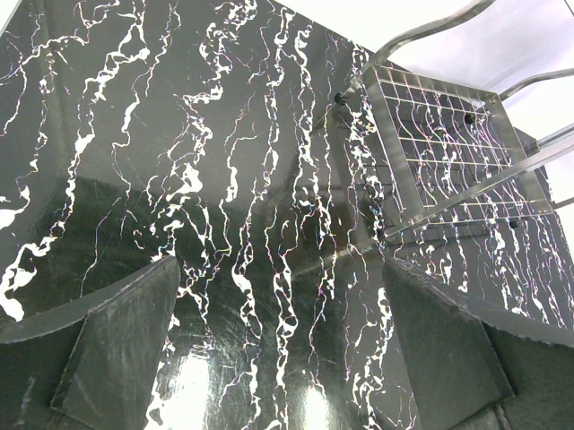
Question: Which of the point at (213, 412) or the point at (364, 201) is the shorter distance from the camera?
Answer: the point at (213, 412)

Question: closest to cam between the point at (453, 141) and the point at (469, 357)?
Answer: the point at (469, 357)

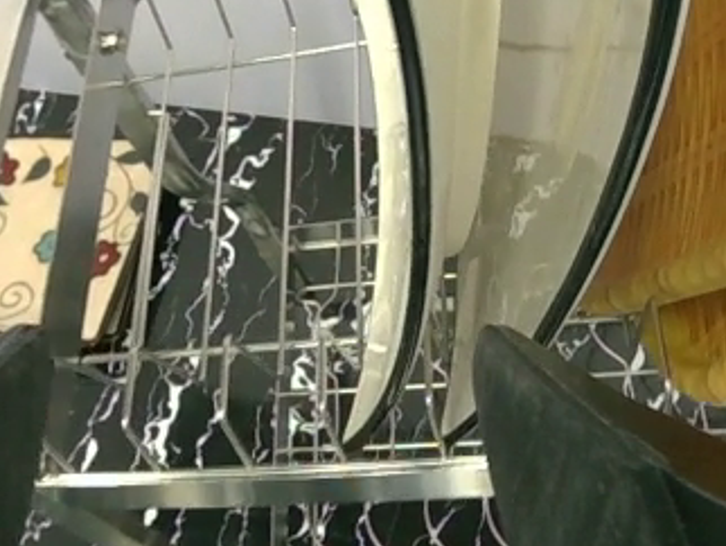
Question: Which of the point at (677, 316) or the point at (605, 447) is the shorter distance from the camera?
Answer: the point at (605, 447)

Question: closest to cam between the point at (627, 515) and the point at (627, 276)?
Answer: the point at (627, 515)

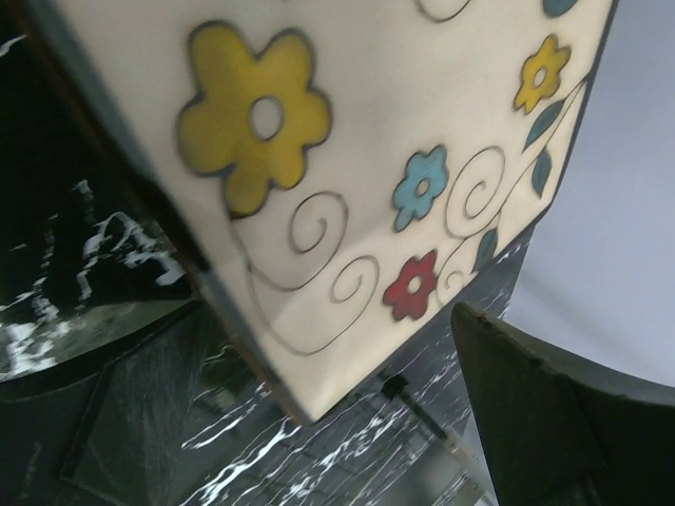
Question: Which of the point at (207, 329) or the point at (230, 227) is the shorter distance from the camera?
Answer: the point at (230, 227)

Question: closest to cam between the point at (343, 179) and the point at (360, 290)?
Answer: the point at (343, 179)

